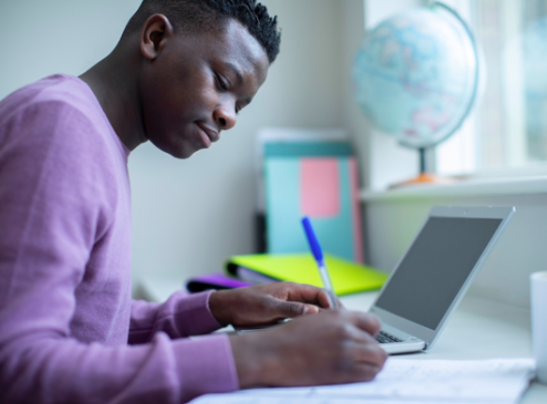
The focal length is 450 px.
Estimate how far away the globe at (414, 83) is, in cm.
103.3
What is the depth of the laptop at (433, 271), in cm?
67.2
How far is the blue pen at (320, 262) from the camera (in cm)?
57.8
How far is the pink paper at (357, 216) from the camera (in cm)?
137.9
